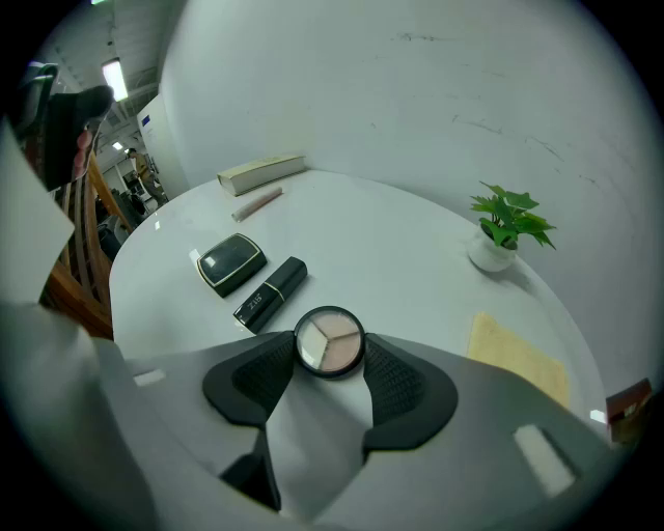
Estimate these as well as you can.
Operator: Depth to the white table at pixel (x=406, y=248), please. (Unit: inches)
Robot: 7.2
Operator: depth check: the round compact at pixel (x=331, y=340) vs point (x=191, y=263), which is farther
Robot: point (x=191, y=263)
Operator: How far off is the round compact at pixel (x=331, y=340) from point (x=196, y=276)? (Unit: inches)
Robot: 7.2
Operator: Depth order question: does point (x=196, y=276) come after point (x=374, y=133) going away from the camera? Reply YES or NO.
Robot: NO
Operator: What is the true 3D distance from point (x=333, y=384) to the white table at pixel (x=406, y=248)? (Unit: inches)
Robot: 6.4
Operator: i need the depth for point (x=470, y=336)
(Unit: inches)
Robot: 4.1
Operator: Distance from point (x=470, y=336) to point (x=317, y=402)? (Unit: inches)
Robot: 5.4
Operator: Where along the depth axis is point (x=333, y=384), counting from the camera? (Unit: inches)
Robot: 3.7
